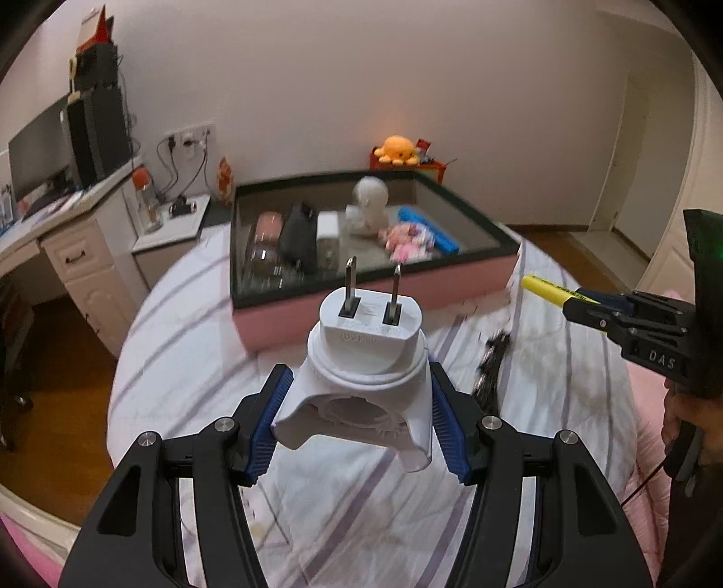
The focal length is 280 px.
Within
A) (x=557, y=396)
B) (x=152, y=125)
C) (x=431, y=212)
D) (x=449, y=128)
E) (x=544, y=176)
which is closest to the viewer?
(x=557, y=396)

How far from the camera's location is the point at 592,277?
1630 mm

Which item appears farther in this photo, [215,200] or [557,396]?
[215,200]

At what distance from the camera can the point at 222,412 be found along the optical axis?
0.169 metres

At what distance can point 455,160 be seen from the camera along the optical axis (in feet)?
4.658

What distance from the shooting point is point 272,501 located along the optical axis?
128mm

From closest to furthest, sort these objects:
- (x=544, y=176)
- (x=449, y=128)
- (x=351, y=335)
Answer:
(x=351, y=335)
(x=449, y=128)
(x=544, y=176)

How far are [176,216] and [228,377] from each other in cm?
108.7

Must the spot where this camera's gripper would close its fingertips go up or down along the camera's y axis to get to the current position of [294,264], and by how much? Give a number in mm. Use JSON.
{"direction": "up", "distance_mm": 63}

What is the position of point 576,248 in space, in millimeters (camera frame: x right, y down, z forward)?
(2052, -455, 1944)

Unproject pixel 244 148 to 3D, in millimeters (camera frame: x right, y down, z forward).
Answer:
(-499, -678, 1063)

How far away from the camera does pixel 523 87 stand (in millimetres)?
1133

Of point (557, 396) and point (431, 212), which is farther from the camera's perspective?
point (431, 212)

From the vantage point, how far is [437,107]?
1171mm

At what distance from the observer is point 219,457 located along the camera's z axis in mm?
58

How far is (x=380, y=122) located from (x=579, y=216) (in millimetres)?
2456

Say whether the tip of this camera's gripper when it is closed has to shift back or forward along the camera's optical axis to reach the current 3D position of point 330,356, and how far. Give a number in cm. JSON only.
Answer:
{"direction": "back", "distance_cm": 4.6}

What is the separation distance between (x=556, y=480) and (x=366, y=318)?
75 millimetres

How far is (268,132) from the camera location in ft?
3.452

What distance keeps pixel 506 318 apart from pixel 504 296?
34mm

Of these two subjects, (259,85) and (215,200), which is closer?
(259,85)

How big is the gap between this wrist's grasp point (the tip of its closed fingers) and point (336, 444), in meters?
0.068

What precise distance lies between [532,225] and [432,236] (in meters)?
2.276

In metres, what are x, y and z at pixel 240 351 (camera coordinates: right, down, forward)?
(-0.093, 0.043, 0.210)

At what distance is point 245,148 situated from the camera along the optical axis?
41.89 inches

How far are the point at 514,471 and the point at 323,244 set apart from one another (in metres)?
0.248

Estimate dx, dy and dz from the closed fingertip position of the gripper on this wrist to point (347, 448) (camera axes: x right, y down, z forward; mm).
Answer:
(-4, 61, 29)
